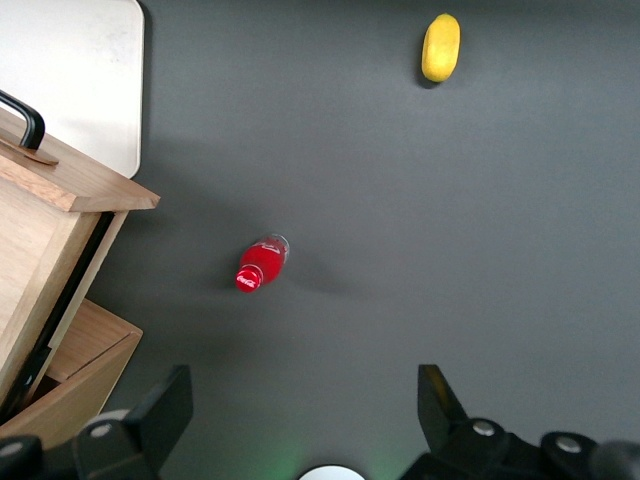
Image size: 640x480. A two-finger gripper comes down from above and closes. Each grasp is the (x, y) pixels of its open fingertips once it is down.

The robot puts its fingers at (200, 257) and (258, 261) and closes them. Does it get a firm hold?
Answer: No

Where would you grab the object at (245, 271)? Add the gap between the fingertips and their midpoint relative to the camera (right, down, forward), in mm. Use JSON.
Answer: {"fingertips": [[236, 260], [269, 286]], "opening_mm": 50, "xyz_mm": [-85, 39, 457]}

